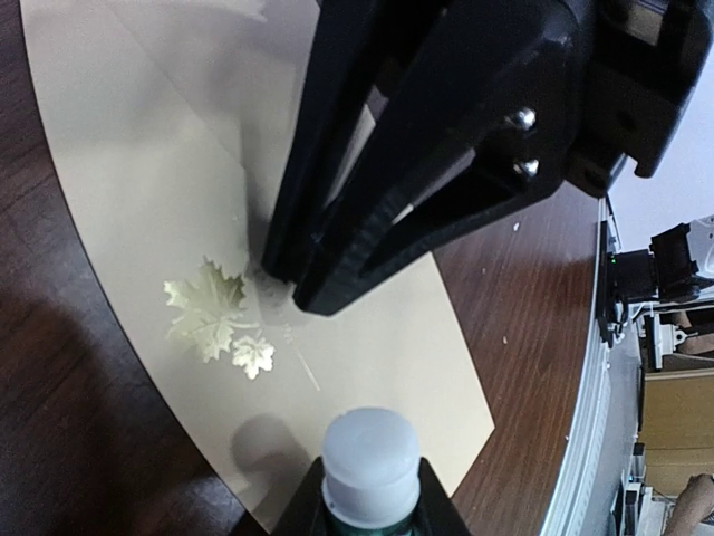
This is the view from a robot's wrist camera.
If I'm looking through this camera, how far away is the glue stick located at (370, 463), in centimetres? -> 5.6 centimetres
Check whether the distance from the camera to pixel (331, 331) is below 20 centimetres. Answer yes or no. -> yes
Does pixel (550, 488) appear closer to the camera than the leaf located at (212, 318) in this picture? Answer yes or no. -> no
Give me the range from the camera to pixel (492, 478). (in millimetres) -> 170 millimetres
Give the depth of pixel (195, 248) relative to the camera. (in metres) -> 0.085 metres
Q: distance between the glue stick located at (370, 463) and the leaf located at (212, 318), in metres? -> 0.053 metres
